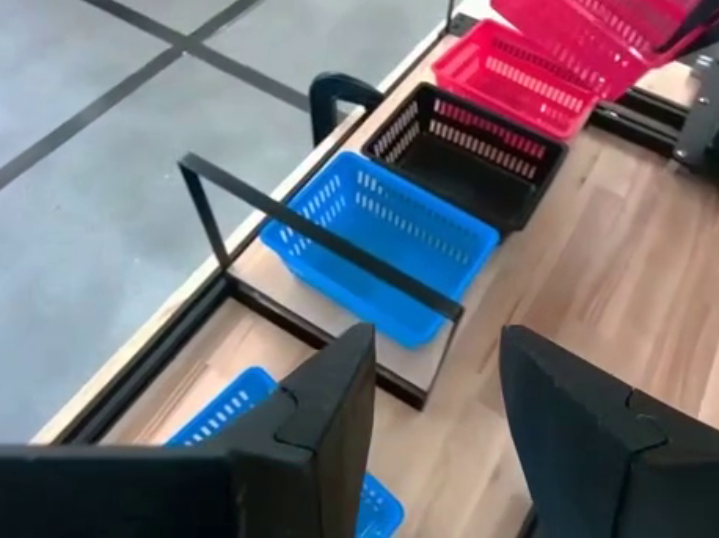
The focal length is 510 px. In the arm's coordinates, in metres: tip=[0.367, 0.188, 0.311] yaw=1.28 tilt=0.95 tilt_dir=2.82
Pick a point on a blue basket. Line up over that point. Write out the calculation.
Blue basket: pixel (382, 512)
Going straight down, the gripper lands at: (402, 519)
Error right in the image ≈ -0.013 m
Error up in the image ≈ 0.010 m
Image right, in the arm's axes = (cos(yaw), sin(yaw)) = (cos(1.28), sin(1.28)) = (0.287, 0.958)
Image up, in the arm's axes = (-sin(yaw), cos(yaw)) = (-0.958, 0.287)
Move = error right × image right + error up × image up = -0.013 × (0.287, 0.958) + 0.010 × (-0.958, 0.287) = (-0.013, -0.010) m
Goal = tip + move = (0.367, 0.188) + (-0.013, -0.010) = (0.354, 0.178) m
Length of the move = √((-0.013)² + (-0.010)²) = 0.016 m
Lined up before moving (within 0.02 m)? 0.016 < 0.02, so yes
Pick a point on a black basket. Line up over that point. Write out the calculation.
Black basket: pixel (465, 152)
Going straight down, the gripper lands at: (402, 519)
Error right in the image ≈ 0.066 m
Error up in the image ≈ 0.337 m
Image right, in the arm's axes = (cos(yaw), sin(yaw)) = (cos(1.28), sin(1.28)) = (0.287, 0.958)
Image up, in the arm's axes = (-sin(yaw), cos(yaw)) = (-0.958, 0.287)
Move = error right × image right + error up × image up = 0.066 × (0.287, 0.958) + 0.337 × (-0.958, 0.287) = (-0.304, 0.160) m
Goal = tip + move = (0.367, 0.188) + (-0.304, 0.160) = (0.063, 0.348) m
Length of the move = √((-0.304)² + 0.160²) = 0.344 m
Lined up before moving (within 0.02 m)? 0.344 ≥ 0.02, so no
